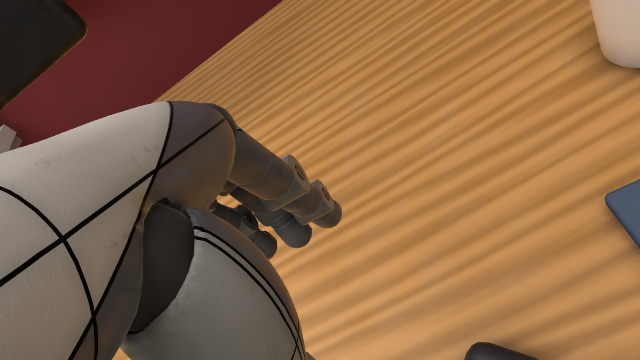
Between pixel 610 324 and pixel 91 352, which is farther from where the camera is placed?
pixel 610 324

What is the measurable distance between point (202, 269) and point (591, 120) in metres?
0.438

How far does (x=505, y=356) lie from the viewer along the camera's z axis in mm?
327

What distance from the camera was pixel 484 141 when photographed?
476mm

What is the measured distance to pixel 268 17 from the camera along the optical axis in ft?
3.103

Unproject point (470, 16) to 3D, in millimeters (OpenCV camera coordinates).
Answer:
(193, -209, 599)

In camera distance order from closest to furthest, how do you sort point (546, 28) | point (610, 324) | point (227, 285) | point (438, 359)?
1. point (227, 285)
2. point (610, 324)
3. point (438, 359)
4. point (546, 28)

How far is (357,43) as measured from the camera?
71.0cm

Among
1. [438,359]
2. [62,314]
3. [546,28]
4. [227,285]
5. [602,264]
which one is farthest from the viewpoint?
[546,28]

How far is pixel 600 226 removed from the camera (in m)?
0.368

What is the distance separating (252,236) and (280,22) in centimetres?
75.9

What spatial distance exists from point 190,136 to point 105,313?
0.050m

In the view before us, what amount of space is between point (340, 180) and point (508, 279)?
0.768ft

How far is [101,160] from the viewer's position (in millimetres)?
81

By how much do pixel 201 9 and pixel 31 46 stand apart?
904 millimetres

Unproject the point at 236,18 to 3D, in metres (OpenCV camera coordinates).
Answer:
(-0.251, -0.485, 1.404)

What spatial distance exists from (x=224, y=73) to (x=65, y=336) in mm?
895

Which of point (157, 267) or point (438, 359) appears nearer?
point (157, 267)

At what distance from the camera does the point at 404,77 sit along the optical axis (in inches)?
23.74

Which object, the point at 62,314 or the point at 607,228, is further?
the point at 607,228

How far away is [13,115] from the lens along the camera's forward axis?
1443mm

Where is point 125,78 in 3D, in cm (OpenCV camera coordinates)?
(-60.2, -31.4, 144.7)

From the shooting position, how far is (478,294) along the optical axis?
1.284ft
